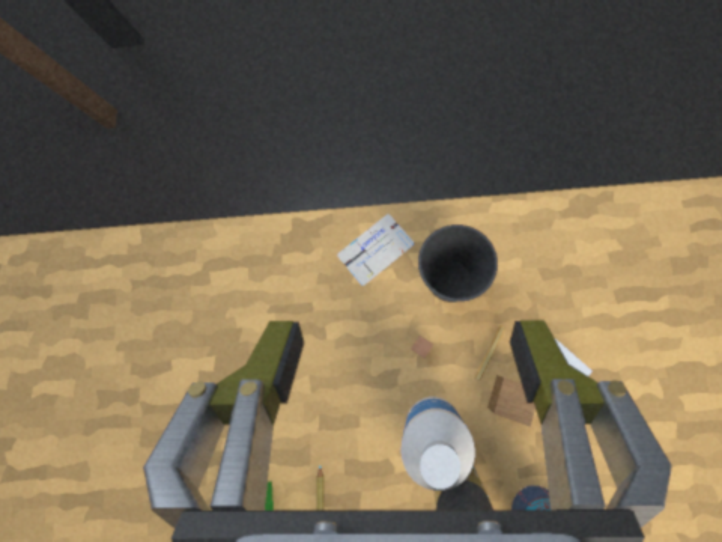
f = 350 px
The driver bit seen at (x=489, y=353) is located 31 centimeters from the end effector's fingertips.
The fingertips would draw level with the cup seen at (x=458, y=262) after a forward move of 26 centimeters.
Relative to my fingers, the block seen at (x=421, y=347) is on my right.
The cube seen at (x=510, y=401) sits 29 centimeters from the gripper's fingertips.
For the fingers to line up with the pen seen at (x=319, y=491), the hand should shift 9 centimeters left.
